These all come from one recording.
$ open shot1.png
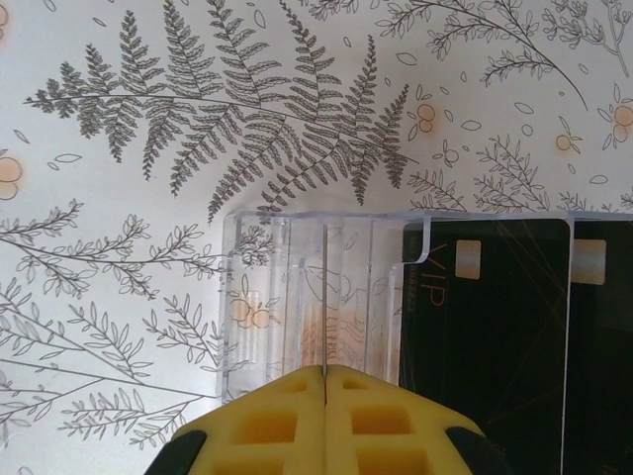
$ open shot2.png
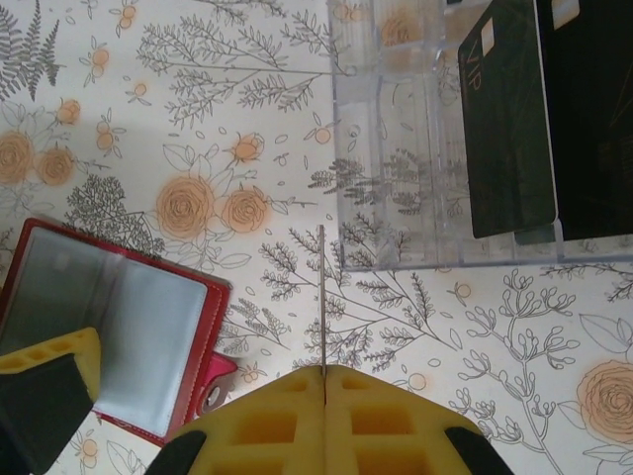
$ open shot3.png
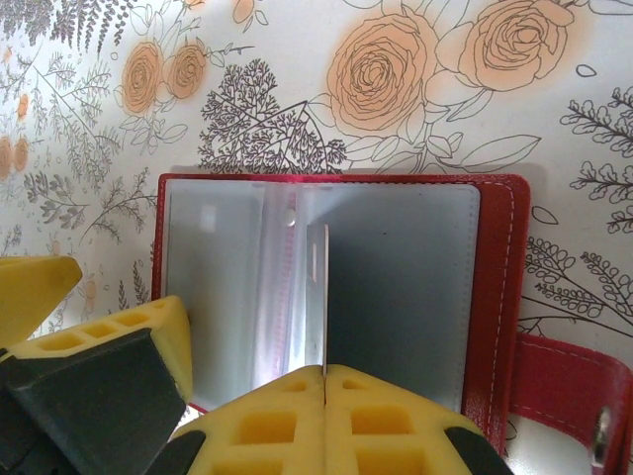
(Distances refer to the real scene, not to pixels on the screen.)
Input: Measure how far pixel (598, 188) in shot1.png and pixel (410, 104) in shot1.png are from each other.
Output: About 12 centimetres
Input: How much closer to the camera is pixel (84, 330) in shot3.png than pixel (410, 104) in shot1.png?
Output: 6 centimetres
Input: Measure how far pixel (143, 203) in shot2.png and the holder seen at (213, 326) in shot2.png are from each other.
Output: About 9 centimetres
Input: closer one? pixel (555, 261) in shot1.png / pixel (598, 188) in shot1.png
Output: Pixel (555, 261) in shot1.png
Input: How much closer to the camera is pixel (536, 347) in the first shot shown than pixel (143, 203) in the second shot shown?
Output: 16 centimetres
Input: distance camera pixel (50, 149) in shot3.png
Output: About 28 centimetres
